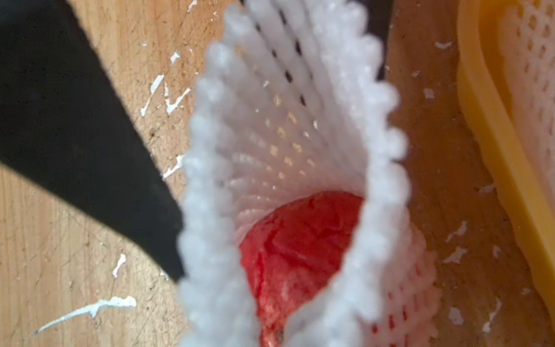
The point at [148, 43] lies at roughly 0.238 meters from the camera.
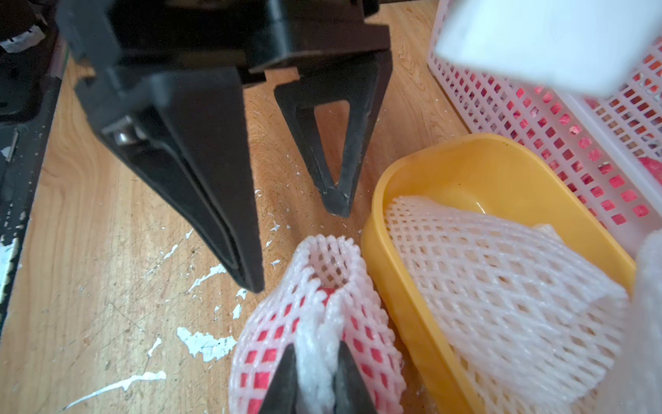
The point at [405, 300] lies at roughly 0.152 meters from the camera.
